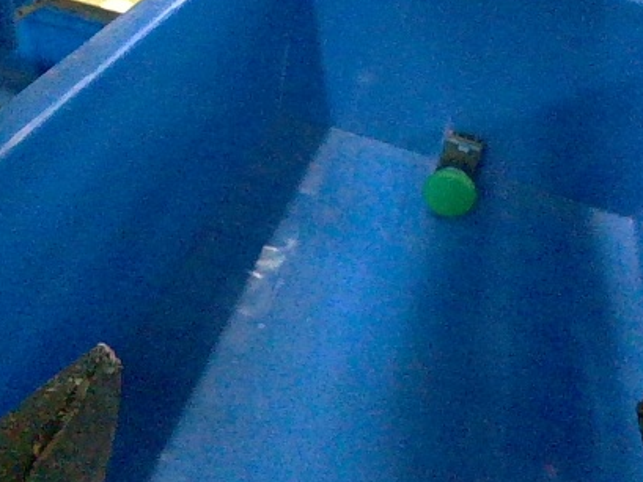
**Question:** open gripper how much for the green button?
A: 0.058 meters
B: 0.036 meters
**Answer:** B

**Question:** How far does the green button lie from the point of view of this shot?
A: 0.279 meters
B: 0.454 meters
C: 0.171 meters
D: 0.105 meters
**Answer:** B

